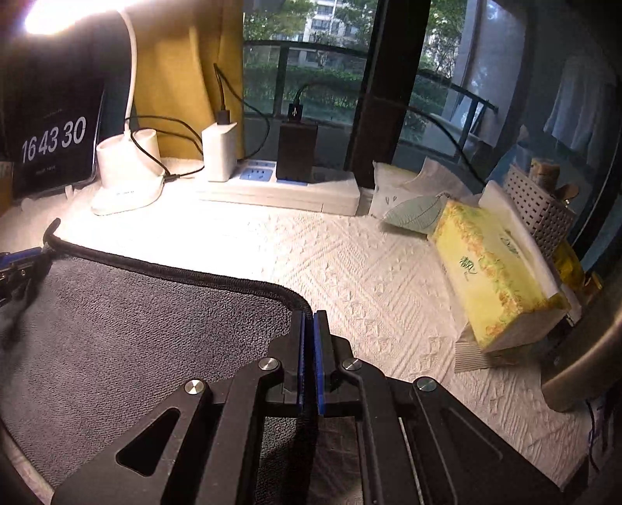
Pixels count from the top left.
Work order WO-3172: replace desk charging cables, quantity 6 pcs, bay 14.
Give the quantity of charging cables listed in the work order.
The work order lists 6 pcs of charging cables.
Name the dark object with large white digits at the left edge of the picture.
It is a screen showing a digital clock.
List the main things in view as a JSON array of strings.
["desk lamp", "digital clock screen", "power strip", "white charger", "black charger", "cables", "yellow tissue pack", "perforated basket", "grey cloth mat", "white tablecloth", "yellow curtain", "window", "black gripper"]
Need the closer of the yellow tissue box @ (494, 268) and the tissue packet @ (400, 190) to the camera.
The nearer one is the yellow tissue box.
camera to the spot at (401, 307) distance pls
The camera is 18.1 cm from the spot at (401, 307).
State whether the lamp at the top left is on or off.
The lamp is switched on and shining brightly.
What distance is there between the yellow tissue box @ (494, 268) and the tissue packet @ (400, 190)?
Estimated: 15.5 cm.
